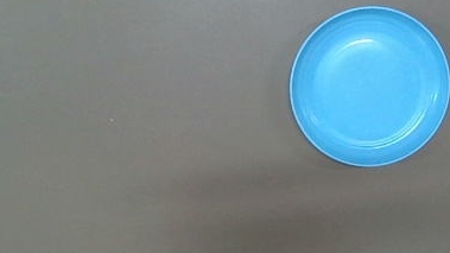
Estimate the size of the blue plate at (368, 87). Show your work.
Actual size ≈ 19.7 cm
Opposite edges: (292, 106), (447, 67)
Size in the image = √((447 − 292)² + (106 − 67)²) = 160 px
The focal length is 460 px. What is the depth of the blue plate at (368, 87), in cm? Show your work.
Depth = focal length × actual size / size in the image = 460 × 19.7 / 160 = 56.6 cm
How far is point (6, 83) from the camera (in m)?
0.598
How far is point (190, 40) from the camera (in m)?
0.585
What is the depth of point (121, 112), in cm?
60.0
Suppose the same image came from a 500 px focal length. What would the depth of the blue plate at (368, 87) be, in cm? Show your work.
Depth = focal length × actual size / size in the image = 500 × 19.7 / 160 = 61.6 cm
